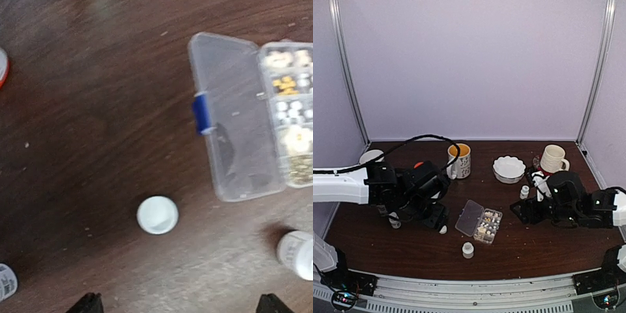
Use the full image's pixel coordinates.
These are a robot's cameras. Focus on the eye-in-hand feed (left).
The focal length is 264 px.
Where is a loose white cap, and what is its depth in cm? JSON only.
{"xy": [157, 215], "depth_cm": 20.0}
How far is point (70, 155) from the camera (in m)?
0.212
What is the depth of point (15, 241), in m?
0.207
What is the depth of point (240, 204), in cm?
21.4
